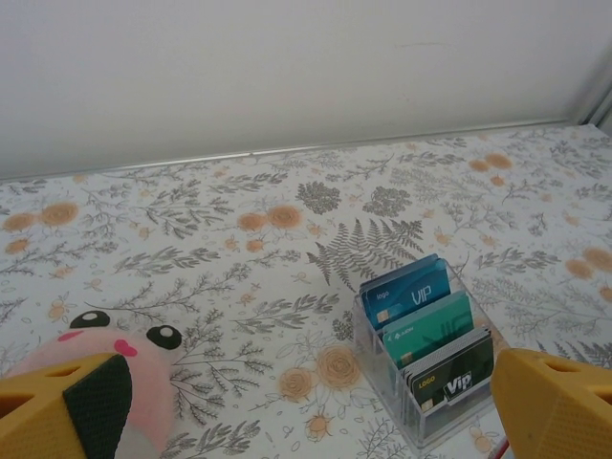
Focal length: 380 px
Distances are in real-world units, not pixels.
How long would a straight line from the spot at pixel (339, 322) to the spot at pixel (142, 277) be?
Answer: Roughly 20.6 cm.
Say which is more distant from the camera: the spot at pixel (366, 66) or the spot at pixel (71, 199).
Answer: The spot at pixel (366, 66), I'd say.
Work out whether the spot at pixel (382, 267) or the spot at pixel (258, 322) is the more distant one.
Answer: The spot at pixel (382, 267), by depth.
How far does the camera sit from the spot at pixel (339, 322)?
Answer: Its depth is about 36.7 cm.
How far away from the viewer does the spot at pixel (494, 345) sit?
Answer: Looks like 31.2 cm.
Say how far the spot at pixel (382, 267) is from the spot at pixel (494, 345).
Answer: That's roughly 14.0 cm.
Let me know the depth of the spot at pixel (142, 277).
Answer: I'd estimate 38.6 cm.
